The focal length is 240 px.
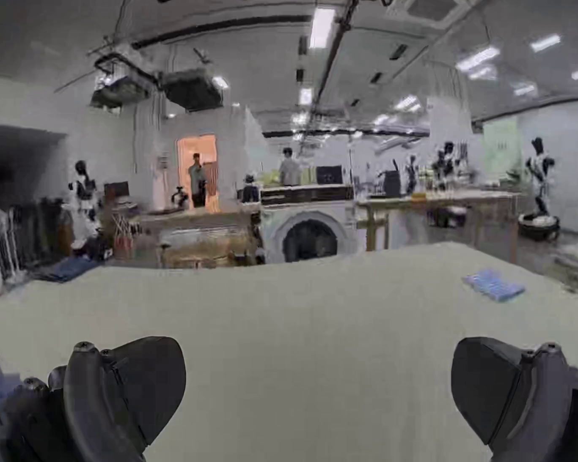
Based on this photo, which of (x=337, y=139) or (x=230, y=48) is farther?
(x=337, y=139)

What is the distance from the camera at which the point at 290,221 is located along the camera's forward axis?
1.459 meters

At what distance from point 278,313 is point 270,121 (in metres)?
8.506

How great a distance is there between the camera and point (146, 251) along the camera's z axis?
3.664 metres

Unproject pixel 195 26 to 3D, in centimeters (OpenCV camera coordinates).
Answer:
(-170.5, -337.5, 288.6)

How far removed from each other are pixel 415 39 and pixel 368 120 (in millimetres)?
3485

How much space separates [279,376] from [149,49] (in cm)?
721.7

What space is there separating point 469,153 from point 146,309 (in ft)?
24.127

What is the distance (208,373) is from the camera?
14.78 inches

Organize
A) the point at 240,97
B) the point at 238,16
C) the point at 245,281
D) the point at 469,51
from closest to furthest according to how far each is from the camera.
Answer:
the point at 245,281 < the point at 238,16 < the point at 469,51 < the point at 240,97

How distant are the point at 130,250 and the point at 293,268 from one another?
407.1 centimetres

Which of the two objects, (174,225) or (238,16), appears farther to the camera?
(238,16)

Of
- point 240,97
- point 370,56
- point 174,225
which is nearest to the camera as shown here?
point 174,225

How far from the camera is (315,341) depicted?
0.455 metres

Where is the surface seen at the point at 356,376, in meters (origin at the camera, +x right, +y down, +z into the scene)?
(0.106, 0.245, 0.343)

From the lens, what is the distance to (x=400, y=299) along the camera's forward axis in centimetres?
56.7

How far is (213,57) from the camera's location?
20.073ft

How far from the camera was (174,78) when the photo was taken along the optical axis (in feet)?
14.087

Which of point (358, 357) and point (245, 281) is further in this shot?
point (245, 281)

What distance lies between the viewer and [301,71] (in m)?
7.611

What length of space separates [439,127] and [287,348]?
714.6 cm

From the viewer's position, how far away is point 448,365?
1.021 feet

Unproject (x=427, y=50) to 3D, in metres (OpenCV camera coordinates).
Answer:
(3.330, -4.535, 4.179)
